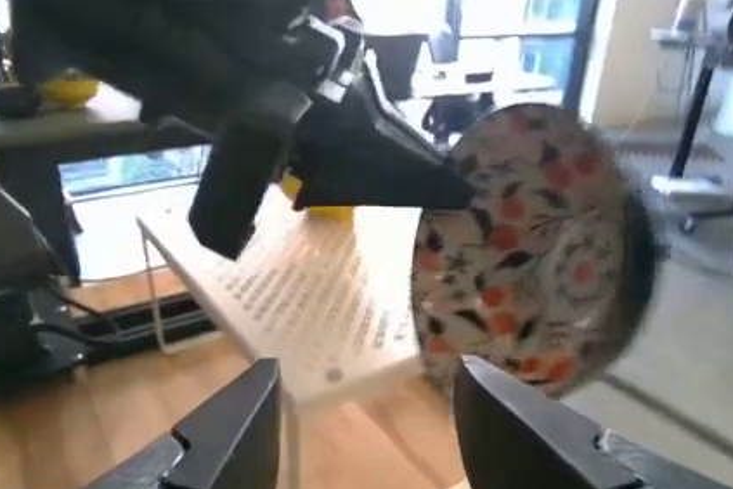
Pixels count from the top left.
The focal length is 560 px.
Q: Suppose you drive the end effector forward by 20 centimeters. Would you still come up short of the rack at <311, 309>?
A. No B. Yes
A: B
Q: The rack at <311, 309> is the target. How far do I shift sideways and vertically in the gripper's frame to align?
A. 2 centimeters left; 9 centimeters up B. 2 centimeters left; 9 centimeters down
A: B
